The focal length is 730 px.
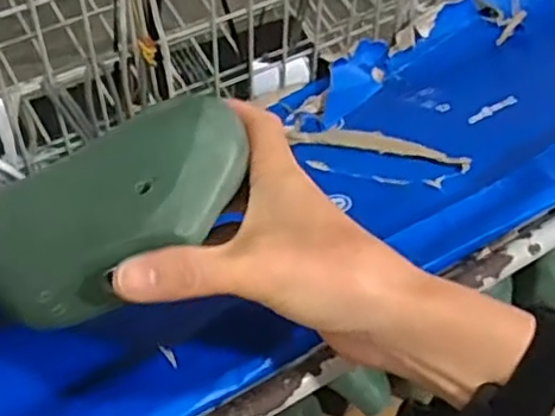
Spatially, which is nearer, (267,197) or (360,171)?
(267,197)

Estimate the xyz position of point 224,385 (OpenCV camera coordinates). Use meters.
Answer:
(-0.028, 0.092, 0.374)

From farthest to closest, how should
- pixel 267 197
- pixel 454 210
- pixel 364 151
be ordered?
pixel 364 151
pixel 454 210
pixel 267 197

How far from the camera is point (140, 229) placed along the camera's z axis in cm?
31.8

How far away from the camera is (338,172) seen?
0.570 m

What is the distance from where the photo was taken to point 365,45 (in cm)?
71.1

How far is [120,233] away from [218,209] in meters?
0.046

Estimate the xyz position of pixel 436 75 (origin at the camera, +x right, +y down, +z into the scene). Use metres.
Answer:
(0.150, -0.126, 0.714)

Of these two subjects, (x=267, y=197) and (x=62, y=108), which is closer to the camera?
(x=267, y=197)

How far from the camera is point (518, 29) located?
759 millimetres

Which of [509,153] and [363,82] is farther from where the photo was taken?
[363,82]

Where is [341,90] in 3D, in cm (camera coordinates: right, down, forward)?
(5.6, -10.5, 66.6)

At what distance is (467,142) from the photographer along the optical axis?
575mm

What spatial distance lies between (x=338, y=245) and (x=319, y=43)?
1.310 feet

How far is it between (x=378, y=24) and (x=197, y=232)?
1.492ft

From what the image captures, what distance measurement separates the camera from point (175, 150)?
342 mm

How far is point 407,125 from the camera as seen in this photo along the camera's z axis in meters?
0.623

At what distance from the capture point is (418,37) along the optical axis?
728 mm

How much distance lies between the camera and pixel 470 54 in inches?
29.35

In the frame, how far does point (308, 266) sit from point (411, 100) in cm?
39.5

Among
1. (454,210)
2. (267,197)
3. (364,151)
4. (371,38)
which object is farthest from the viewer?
(371,38)

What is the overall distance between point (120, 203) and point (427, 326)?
0.148m

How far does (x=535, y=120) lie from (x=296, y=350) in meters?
0.296
